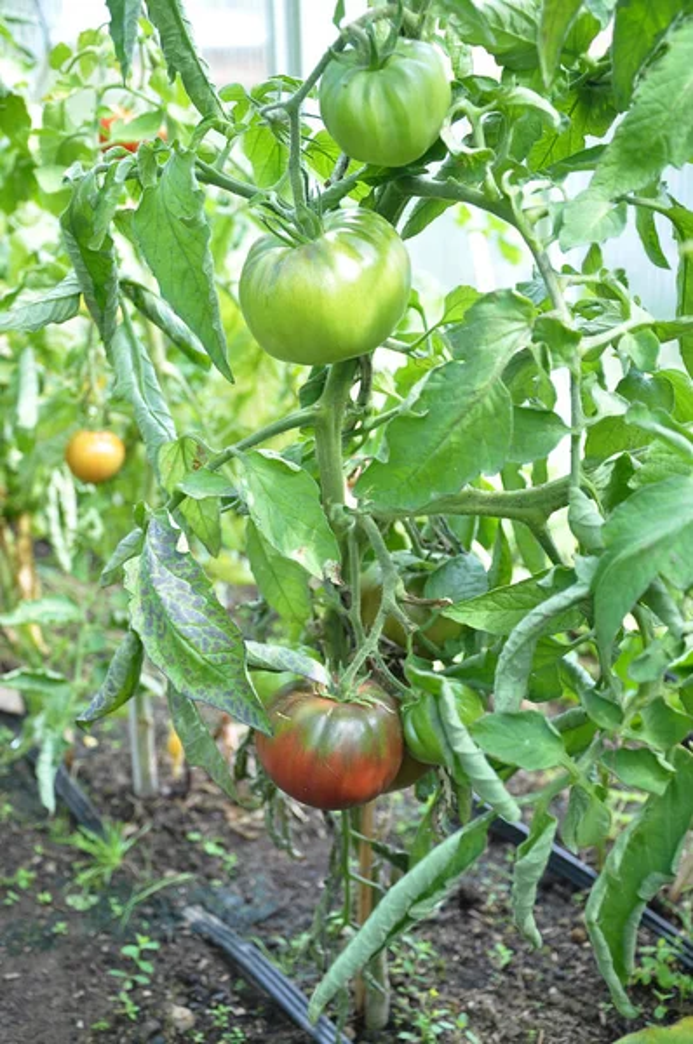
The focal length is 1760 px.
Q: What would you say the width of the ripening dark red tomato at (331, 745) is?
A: approximately 8.1cm
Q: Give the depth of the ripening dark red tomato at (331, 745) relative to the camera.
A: approximately 96.5cm
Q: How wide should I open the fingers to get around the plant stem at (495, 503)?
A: approximately 1.4cm
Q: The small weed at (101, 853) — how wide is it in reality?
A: approximately 6.9cm
